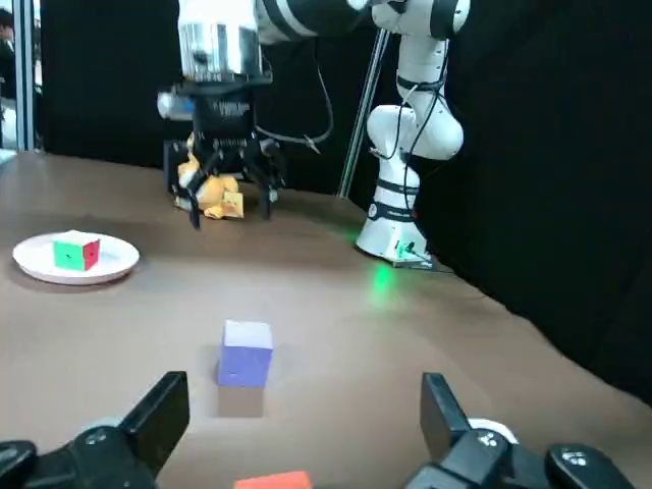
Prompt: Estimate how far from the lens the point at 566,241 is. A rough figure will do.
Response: 81 cm

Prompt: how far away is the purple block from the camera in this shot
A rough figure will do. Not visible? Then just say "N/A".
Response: 48 cm

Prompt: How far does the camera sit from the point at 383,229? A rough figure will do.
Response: 106 cm

